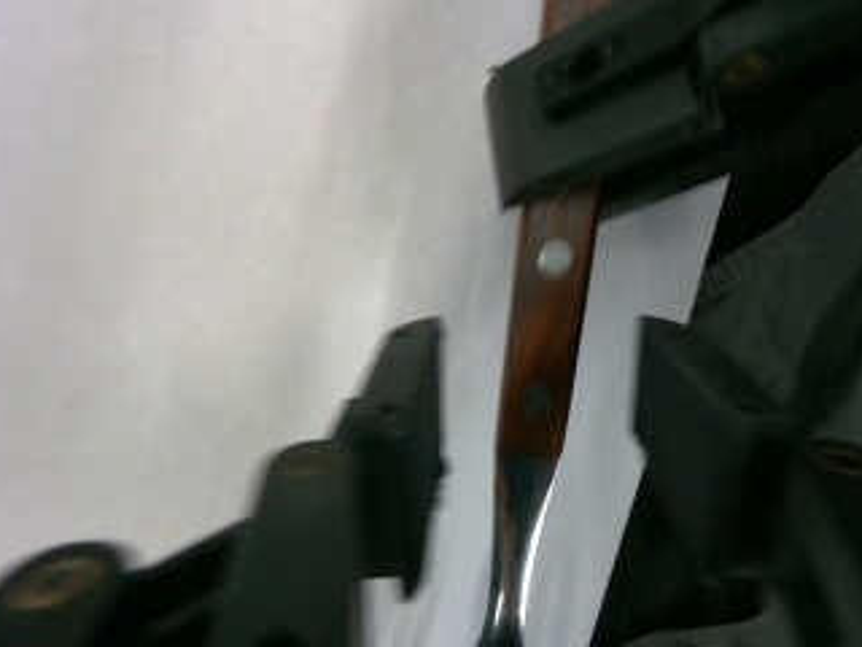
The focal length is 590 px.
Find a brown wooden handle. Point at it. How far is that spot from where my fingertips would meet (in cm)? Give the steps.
Where the fingertips would meet: at (542, 363), depth ≈ 11.4 cm
Brown wooden handle: at (558, 222), depth ≈ 9.0 cm
Forward = object depth - fingertip depth = 9.0 - 11.4 = -2.4 cm
Right of the fingertips ≈ 0.1 cm
Down from the fingertips ≈ -2.3 cm
Straight-line distance = √(forward² + right² + down²) = √((-2.4)² + 0.1² + (-2.3)²) = 3.3 cm
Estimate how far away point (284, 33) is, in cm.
13.4
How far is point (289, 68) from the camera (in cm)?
13.5
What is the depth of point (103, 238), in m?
0.133
